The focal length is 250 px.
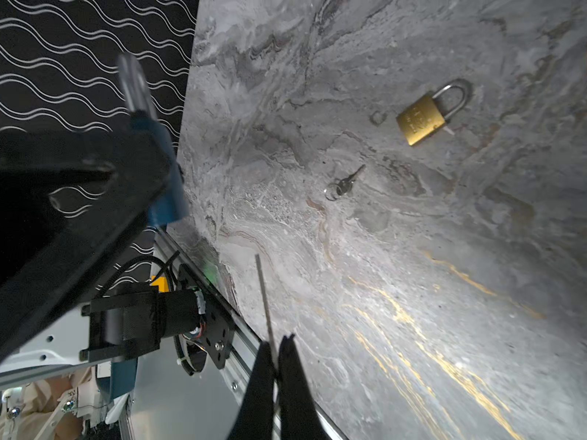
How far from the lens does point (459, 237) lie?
16.5cm

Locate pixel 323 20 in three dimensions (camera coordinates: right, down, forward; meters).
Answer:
(0.030, -0.192, 0.250)

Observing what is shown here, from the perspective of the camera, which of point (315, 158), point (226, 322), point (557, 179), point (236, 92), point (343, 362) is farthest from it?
point (236, 92)

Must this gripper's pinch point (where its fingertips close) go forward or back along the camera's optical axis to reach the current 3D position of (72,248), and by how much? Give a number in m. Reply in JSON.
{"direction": "back", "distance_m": 0.029}

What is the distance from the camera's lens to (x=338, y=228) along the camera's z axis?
0.229m

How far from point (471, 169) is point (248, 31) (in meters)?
0.342

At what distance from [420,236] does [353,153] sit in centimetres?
8.5

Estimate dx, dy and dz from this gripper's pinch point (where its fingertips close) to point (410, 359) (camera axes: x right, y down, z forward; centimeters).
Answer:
(9.0, 4.5, 8.8)

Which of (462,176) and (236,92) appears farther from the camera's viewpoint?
(236,92)

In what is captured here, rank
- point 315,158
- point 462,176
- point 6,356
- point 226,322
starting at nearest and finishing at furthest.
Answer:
point 6,356 → point 462,176 → point 315,158 → point 226,322

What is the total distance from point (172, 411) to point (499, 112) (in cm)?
62.3

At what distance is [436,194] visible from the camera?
0.574 feet

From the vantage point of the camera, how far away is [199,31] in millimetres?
474

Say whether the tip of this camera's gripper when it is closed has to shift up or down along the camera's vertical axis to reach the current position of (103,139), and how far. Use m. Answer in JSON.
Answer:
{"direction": "up", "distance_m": 0.071}

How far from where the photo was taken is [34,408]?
0.849 meters

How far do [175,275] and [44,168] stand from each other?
0.475 meters

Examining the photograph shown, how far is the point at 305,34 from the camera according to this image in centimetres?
26.7

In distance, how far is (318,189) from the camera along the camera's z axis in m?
0.247

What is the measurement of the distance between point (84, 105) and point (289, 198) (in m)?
0.481

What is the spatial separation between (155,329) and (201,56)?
0.462 m

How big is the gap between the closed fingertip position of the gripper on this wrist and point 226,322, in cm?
26.8

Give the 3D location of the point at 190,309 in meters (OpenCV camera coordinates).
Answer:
(-0.159, 0.127, 0.368)

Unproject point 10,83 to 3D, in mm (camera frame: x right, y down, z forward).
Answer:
(-481, -219, 379)

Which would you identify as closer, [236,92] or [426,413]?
[426,413]

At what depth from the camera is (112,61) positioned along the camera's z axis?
0.465 m

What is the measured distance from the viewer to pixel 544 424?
138 millimetres

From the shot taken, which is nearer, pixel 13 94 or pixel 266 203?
pixel 266 203
